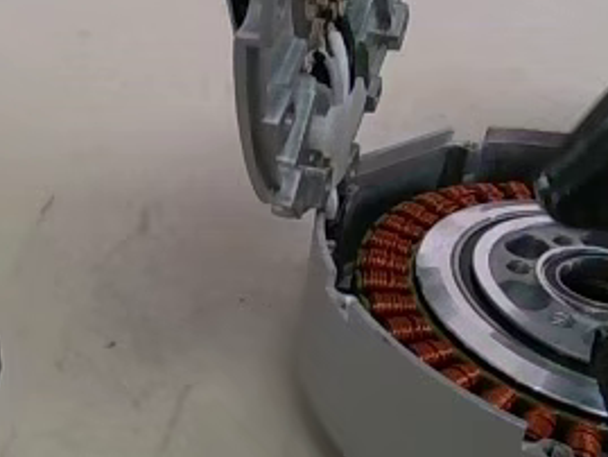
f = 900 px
**Of the two, the spot at (468, 437) and the spot at (401, 164), which one is farther back?**
The spot at (401, 164)

**How far is the spot at (371, 329) from where the picture was taken?**
About 12.1cm

**dist the spot at (80, 381) to the spot at (468, 437)?**
About 6.8cm

**Please determine whether the spot at (100, 114) is closer to the camera than the spot at (102, 410). Reply YES or NO.**
NO

**Estimate the camera's range to the spot at (80, 381).**
About 14.7cm

